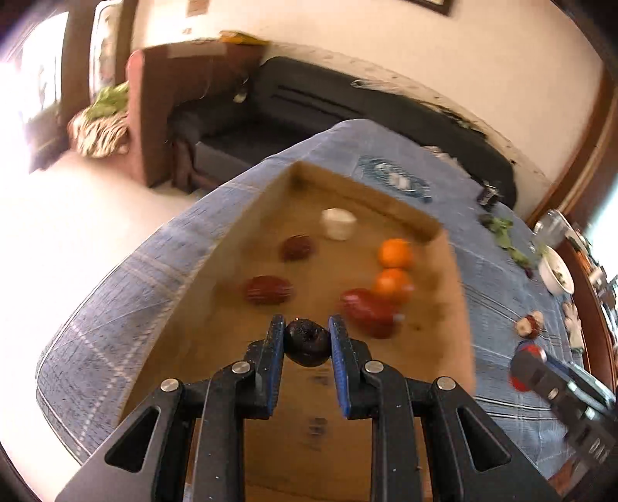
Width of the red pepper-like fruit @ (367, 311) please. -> 2.9 cm
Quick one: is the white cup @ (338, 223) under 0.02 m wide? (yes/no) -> No
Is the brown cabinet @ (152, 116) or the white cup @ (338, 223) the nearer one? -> The white cup
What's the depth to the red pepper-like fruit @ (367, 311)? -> 16.8 cm
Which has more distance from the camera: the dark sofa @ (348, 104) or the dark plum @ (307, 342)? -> The dark sofa
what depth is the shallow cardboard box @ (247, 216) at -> 18.6 cm
